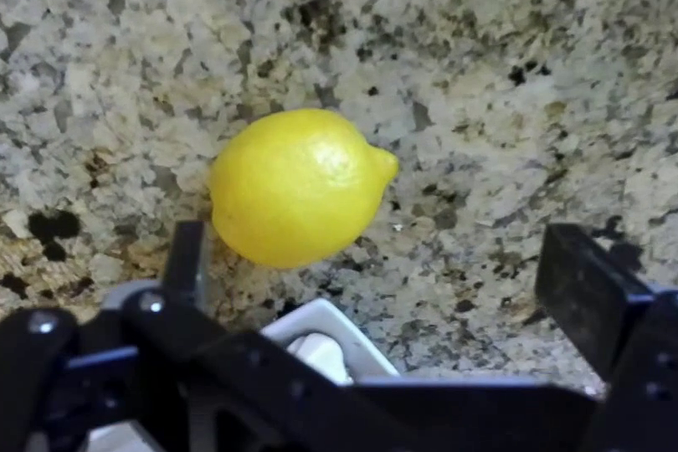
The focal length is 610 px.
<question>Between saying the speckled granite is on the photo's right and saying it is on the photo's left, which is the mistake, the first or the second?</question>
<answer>the first</answer>
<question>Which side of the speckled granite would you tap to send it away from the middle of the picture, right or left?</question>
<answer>right</answer>
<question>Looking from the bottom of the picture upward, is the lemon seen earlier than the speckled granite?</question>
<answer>yes</answer>
